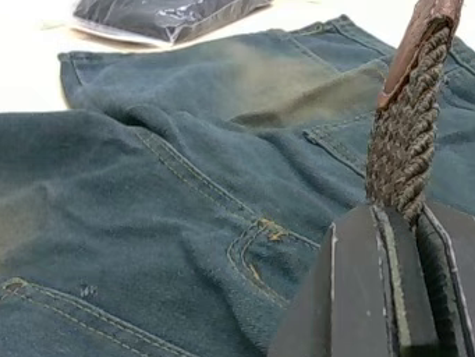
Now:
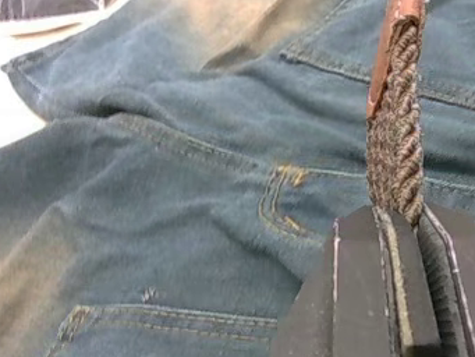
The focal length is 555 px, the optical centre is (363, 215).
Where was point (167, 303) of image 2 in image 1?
[103, 306]
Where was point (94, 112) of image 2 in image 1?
[119, 117]
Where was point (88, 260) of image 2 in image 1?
[47, 240]
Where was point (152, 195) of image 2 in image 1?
[135, 205]
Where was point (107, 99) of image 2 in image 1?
[135, 110]
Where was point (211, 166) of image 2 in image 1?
[200, 195]
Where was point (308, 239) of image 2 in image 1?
[263, 291]
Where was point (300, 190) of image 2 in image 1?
[274, 245]
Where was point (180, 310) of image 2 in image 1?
[112, 316]
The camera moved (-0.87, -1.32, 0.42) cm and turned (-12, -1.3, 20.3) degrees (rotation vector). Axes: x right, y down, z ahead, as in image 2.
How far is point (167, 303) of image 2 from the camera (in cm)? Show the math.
In image 1: (103, 306)
Lens distortion: small
With the camera's turn undone = (103, 306) rotated by (12, 1.3, -20.3) degrees = (151, 270)
Shift in y = 270 - 303 = -33 px
Pixels from centre = 270 - 215 = 55 px
Depth = (focal length · move down - pixels from centre · move ahead) / shift = (555 · (-1.32) - 55 · 0.42) / (-33) = (-732.6 - 23.1) / (-33) = -755.7 / (-33) = 22.9 cm
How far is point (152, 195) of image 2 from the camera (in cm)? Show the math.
In image 1: (135, 205)
Lens distortion: small
With the camera's turn undone = (135, 205) rotated by (12, 1.3, -20.3) degrees = (137, 169)
Shift in y = 169 - 195 = -26 px
Pixels from centre = 169 - 215 = -46 px
Depth = (focal length · move down - pixels from centre · move ahead) / shift = (555 · (-1.32) - (-46) · 0.42) / (-26) = (-732.6 - (-19.32)) / (-26) = -713.28 / (-26) = 27.4 cm
